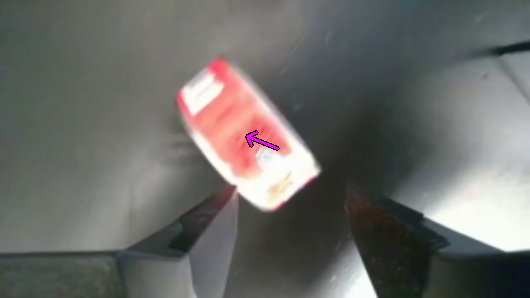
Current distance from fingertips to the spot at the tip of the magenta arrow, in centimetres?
3.2

